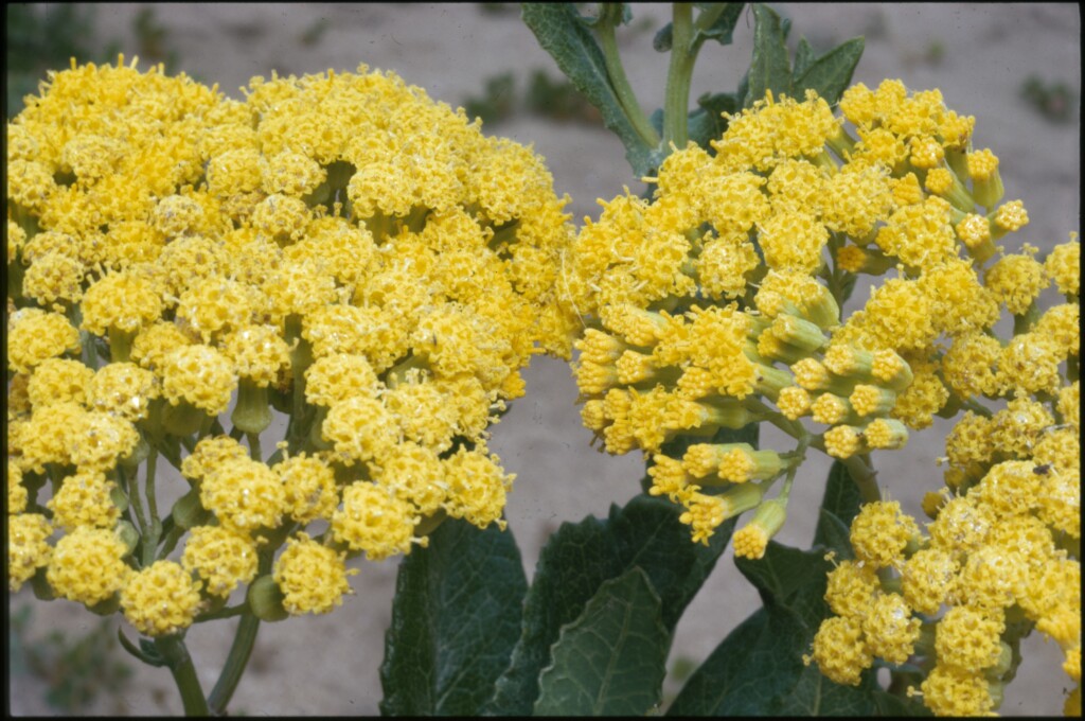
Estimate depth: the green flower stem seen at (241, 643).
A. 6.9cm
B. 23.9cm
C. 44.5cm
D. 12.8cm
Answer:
B.
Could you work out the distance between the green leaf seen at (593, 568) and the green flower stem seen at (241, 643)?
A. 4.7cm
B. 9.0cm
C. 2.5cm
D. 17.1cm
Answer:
A.
